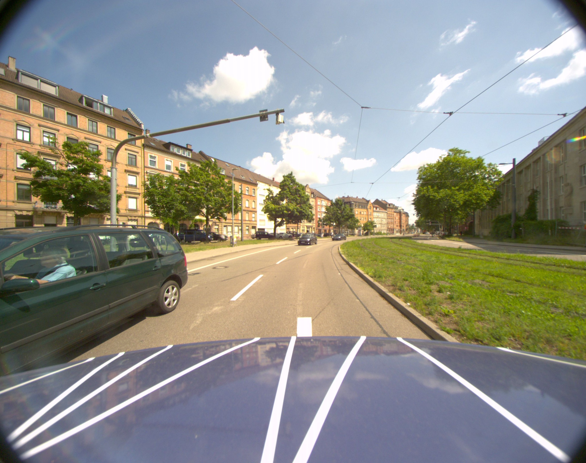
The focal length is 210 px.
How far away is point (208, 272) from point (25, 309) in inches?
304

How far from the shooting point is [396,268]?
29.0 feet

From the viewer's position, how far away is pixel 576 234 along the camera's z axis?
662 inches

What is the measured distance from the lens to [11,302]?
1887mm

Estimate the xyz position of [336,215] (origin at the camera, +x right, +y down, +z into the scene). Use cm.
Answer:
(1137, -495, 5490)

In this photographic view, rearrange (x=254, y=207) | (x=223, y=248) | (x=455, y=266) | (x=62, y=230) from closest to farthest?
(x=455, y=266)
(x=223, y=248)
(x=62, y=230)
(x=254, y=207)

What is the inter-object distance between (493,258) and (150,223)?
42.6 meters

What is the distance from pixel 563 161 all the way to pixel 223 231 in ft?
172

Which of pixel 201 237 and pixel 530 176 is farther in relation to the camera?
pixel 530 176

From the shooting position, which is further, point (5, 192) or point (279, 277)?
point (5, 192)

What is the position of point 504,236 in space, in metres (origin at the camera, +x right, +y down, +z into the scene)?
(23.73, 0.28, 23.18)

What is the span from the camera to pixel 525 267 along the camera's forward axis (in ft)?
28.4

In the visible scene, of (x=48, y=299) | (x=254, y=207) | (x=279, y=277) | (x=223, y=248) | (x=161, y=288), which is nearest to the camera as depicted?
(x=48, y=299)

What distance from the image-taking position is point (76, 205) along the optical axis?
16.4 m

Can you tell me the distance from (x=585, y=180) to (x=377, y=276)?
92.4 feet

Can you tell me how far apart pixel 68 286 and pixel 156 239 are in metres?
1.65

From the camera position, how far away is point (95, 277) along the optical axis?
9.13 feet

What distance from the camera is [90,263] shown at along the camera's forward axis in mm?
2866

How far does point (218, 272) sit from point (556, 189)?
38.3 metres

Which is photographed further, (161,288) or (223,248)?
(223,248)

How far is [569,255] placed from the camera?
12303 mm

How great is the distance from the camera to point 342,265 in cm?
1017

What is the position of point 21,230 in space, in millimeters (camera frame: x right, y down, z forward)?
(-31587, -425, 23820)
